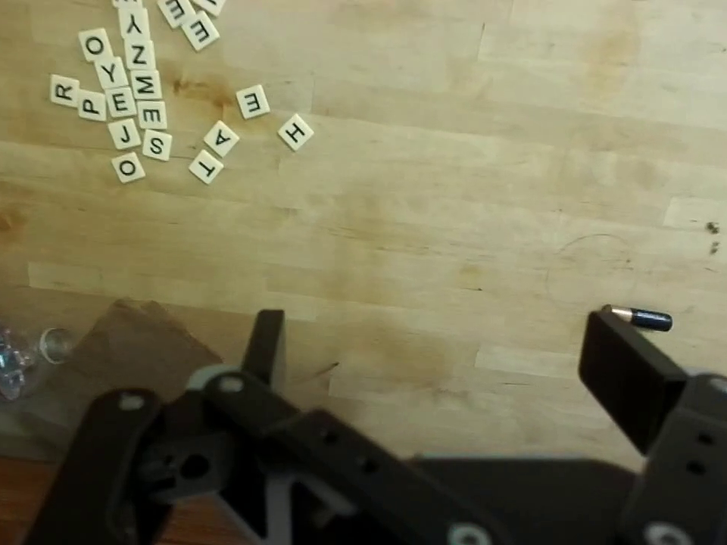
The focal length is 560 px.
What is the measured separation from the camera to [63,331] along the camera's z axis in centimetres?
43.7

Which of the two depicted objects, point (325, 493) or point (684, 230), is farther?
point (684, 230)

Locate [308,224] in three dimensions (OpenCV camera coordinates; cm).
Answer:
(-4.1, -3.6, 41.3)

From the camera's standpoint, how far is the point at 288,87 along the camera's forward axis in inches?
14.68

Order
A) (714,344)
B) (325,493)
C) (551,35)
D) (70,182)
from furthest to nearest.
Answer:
(714,344), (70,182), (551,35), (325,493)

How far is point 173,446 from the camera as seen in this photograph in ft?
0.35

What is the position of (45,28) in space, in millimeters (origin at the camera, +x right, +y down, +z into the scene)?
(-210, -161, 354)

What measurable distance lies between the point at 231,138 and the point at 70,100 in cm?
11.2

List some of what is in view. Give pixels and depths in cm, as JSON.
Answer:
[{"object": "battery", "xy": [648, 317], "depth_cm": 44.2}]

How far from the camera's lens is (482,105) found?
0.38 meters

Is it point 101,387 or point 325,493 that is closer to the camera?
point 325,493

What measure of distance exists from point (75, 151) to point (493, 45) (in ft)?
0.97

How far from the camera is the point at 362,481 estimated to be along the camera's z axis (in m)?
0.08

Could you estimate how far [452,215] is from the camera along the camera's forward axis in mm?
412

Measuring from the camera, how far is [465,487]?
3.48 inches

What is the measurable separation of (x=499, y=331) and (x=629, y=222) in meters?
0.12

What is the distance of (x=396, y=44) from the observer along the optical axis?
1.194ft

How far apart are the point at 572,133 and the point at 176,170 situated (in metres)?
0.28
